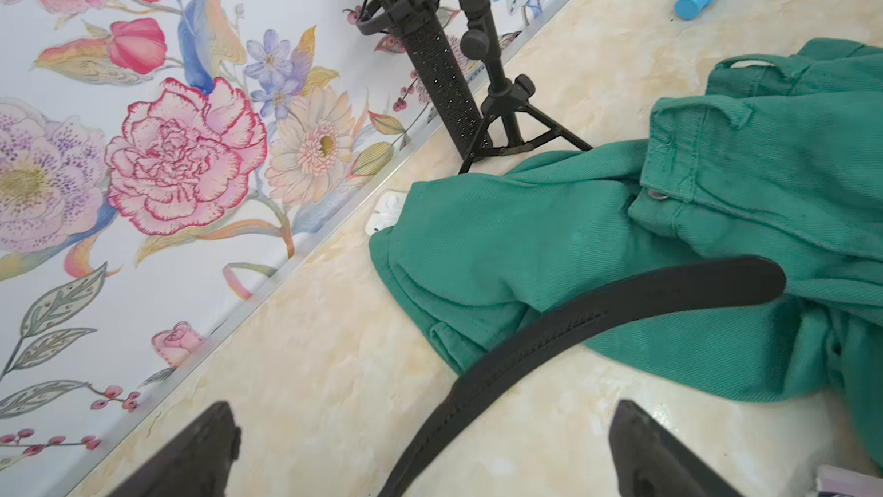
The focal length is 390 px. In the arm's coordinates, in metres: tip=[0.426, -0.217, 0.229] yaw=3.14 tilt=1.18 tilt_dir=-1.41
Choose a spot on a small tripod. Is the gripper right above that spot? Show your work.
Small tripod: at (508, 94)
Where the gripper would land: (548, 495)
Error right in the image ≈ 0.033 m, ignoring height (the point only appears left of the landing spot because of the viewpoint)
Error up in the image ≈ 0.265 m
Image right, in the arm's axes = (cos(yaw), sin(yaw)) = (cos(3.14), sin(3.14)) = (-1.000, 0.002)
Image up, in the arm's axes = (-sin(yaw), cos(yaw)) = (-0.002, -1.000)
Move = error right × image right + error up × image up = 0.033 × (-1.000, 0.002) + 0.265 × (-0.002, -1.000) = (-0.034, -0.265) m
New position = tip + move = (0.426, -0.217) + (-0.034, -0.265) = (0.392, -0.482) m
Distance to move = √((-0.034)² + (-0.265)²) = 0.267 m
Lined up (within 0.02 m)? 0.267 ≥ 0.02, so no
